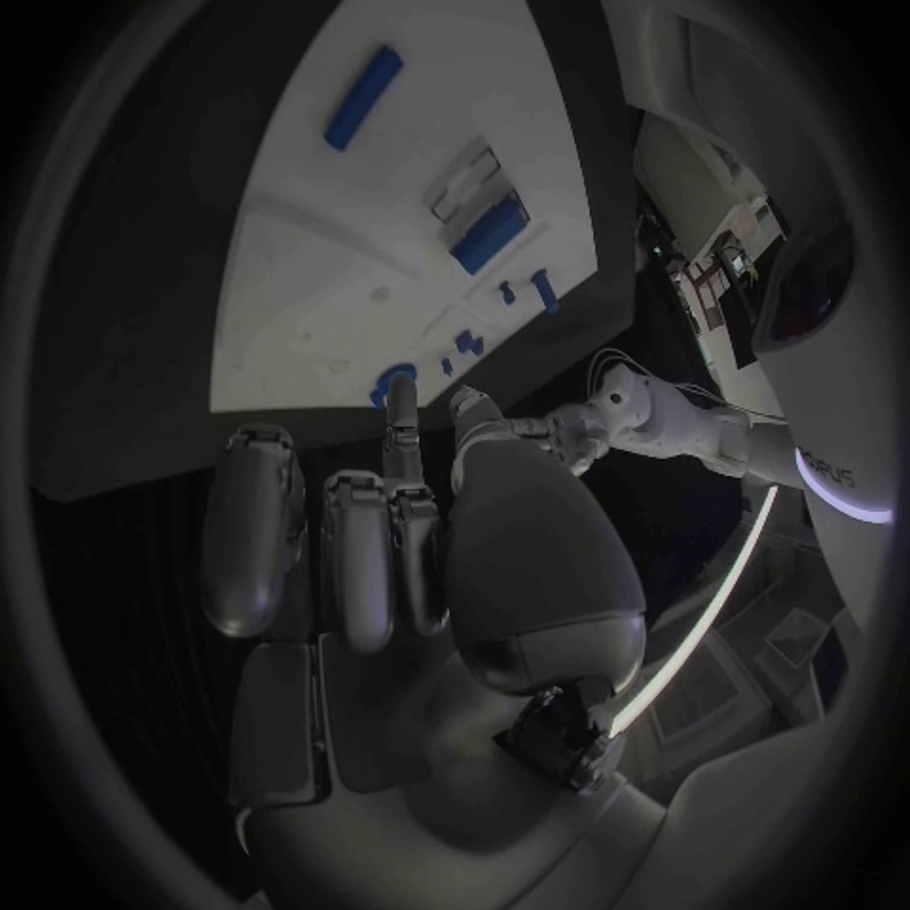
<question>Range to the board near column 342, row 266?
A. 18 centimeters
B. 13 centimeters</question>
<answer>A</answer>
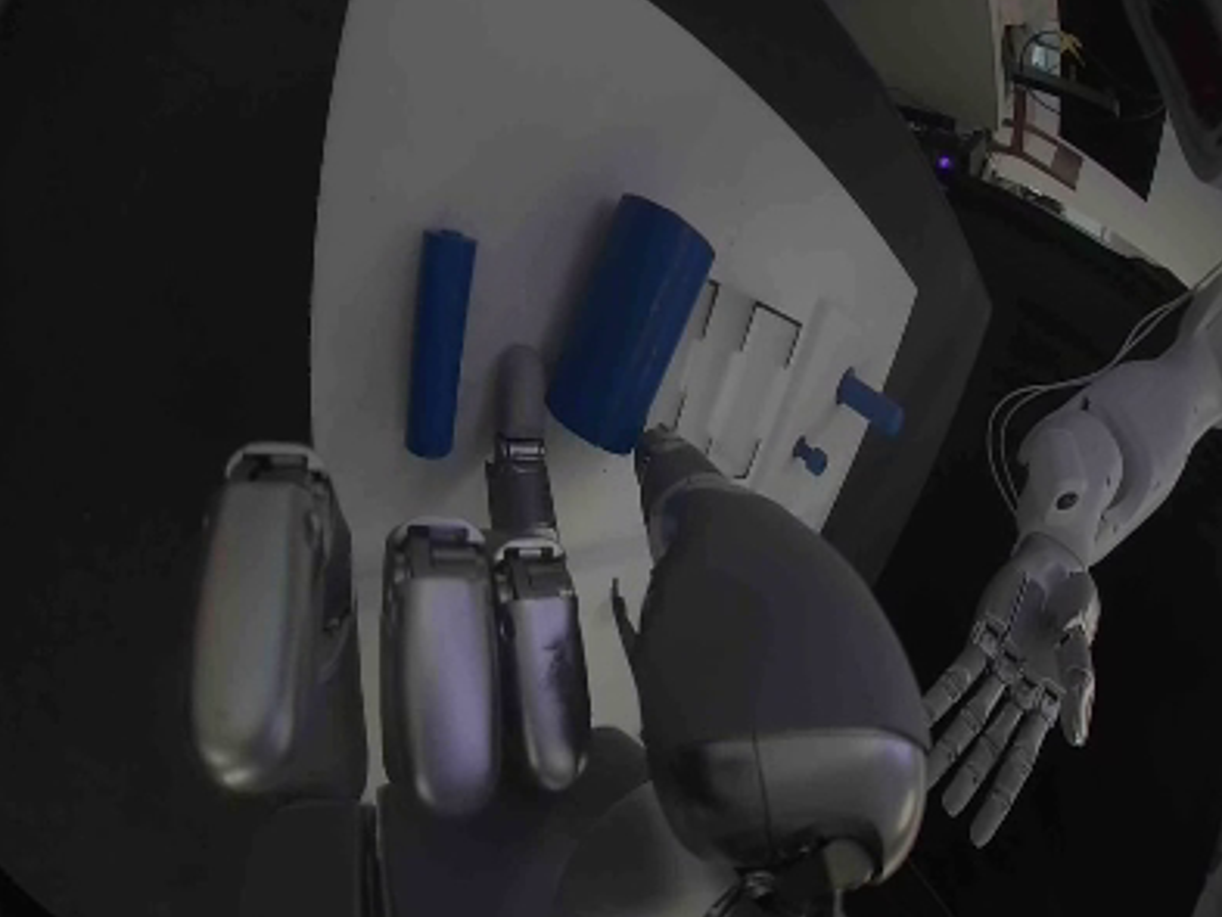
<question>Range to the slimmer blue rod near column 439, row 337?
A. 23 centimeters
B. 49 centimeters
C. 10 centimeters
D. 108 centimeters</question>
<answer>C</answer>
